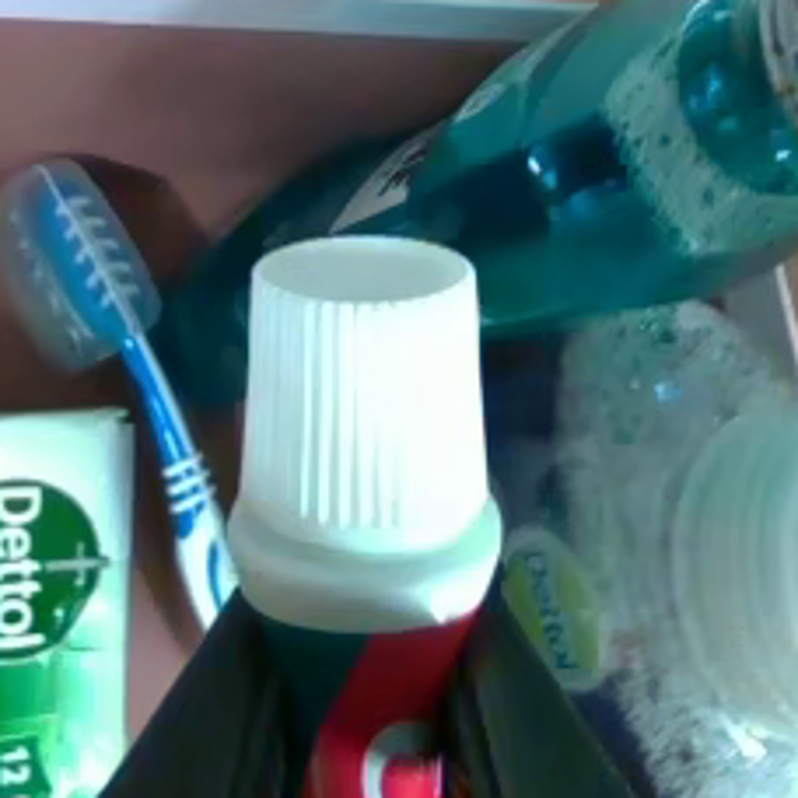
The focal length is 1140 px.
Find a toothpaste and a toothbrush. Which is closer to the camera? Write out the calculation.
Toothpaste: pixel (362, 526), depth ≈ 7.8 cm
Toothbrush: pixel (68, 257), depth ≈ 20.5 cm
Comparison: 7.8 < 20.5
Closer: toothpaste
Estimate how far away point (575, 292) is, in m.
0.144
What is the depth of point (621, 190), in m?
0.130
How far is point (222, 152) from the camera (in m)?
0.229
